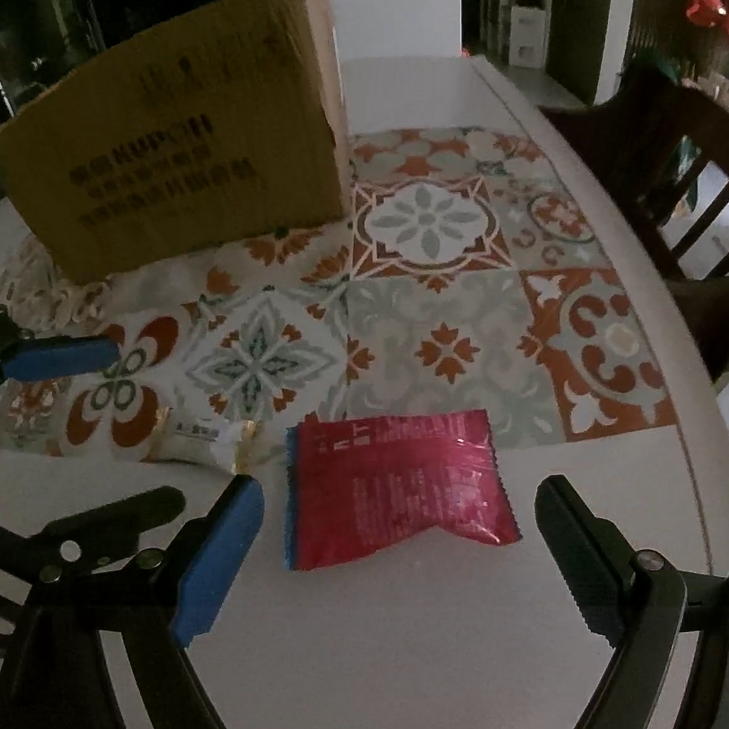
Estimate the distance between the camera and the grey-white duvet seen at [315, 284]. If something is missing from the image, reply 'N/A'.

N/A

Point to a red snack packet, then give the depth in millimetres. If something is missing from the image, reply 'N/A'.

[398, 490], 124 millimeters

